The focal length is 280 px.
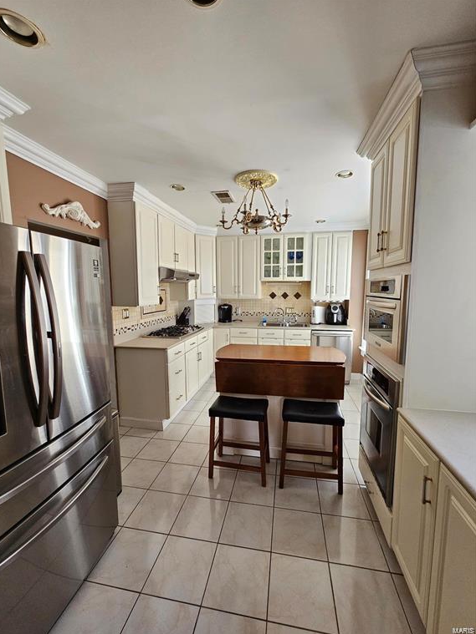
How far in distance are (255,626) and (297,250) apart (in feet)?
14.7

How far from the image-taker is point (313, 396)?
7.63ft

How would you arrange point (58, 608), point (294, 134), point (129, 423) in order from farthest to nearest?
point (129, 423) → point (294, 134) → point (58, 608)

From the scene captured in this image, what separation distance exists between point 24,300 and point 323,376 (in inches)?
80.0

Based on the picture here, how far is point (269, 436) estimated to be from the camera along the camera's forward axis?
8.52 ft

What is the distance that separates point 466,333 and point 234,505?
73.0 inches

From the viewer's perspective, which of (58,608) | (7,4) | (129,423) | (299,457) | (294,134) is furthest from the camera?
(129,423)

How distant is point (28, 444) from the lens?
116 centimetres

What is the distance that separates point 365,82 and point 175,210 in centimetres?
278

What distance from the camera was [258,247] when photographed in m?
4.93

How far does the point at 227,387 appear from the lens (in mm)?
2442

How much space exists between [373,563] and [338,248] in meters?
4.06

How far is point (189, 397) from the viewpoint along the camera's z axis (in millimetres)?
3726

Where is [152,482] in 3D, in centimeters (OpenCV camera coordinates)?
(-70, 136, 227)

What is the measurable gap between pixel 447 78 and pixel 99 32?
1546mm

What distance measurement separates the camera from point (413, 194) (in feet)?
4.48

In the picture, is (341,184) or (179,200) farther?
(179,200)

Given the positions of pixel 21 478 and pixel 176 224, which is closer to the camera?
pixel 21 478

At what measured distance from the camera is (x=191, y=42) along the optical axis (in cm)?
116

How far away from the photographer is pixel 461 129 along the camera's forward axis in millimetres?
1299

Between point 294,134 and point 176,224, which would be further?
point 176,224

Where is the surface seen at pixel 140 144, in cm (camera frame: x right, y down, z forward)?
(-71, -126, 200)

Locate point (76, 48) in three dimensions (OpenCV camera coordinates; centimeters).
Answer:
(-70, -117, 119)
